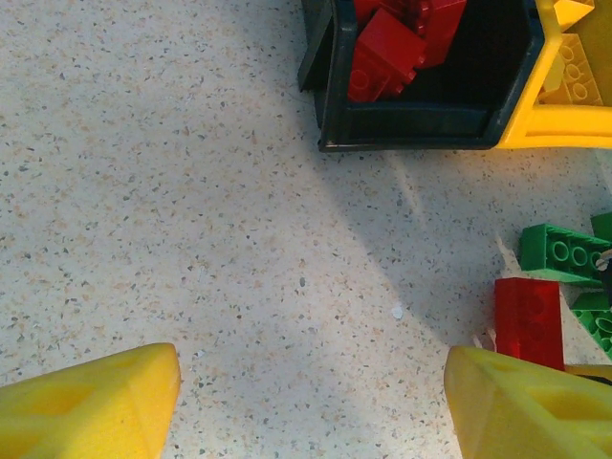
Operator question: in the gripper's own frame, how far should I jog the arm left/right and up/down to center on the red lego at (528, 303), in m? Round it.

0.13 to the right, then 0.07 down

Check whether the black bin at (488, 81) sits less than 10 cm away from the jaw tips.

No.

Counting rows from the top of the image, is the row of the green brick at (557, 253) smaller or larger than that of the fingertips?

Smaller.

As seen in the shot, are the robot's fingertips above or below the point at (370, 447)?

Above.

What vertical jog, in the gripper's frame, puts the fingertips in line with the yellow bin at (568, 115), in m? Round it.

0.03 up

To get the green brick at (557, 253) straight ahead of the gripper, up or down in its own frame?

down

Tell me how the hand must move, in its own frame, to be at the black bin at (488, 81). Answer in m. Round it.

0.11 to the right, then 0.05 up, then 0.18 forward

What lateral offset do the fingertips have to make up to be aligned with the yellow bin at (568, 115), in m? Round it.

0.17 to the right

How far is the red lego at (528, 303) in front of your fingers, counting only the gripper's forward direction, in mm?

115

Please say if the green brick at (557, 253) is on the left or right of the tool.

right

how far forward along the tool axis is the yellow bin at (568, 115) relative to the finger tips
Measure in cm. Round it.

19

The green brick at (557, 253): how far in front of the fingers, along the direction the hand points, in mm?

153

